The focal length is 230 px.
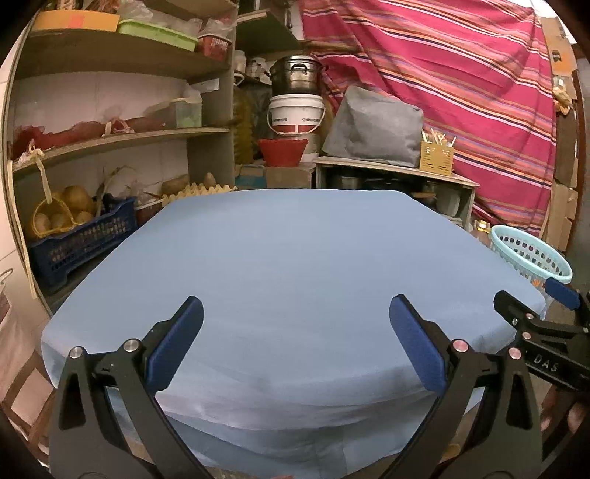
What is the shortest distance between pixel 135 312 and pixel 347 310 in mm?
234

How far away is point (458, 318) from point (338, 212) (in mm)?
341

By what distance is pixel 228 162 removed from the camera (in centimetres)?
91.8

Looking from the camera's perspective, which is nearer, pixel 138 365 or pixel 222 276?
pixel 138 365

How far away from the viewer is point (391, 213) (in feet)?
1.577

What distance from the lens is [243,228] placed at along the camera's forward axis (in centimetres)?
40.9

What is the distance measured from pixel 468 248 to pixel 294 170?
2.274 feet

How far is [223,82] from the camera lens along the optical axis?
779mm

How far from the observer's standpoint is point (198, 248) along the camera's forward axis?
339mm

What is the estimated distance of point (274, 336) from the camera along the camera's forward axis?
18.8cm

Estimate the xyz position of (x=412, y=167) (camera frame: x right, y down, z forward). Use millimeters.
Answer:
(529, -304, 898)

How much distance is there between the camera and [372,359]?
0.160 metres

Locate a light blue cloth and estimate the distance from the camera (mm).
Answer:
(288,280), 267 mm

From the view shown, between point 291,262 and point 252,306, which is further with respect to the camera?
point 291,262

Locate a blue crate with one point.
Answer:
(81, 239)

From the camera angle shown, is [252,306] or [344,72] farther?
[344,72]

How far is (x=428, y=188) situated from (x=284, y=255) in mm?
997

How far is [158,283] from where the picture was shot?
25.0 cm

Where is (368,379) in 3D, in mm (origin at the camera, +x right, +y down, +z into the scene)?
(56, 112, 143)
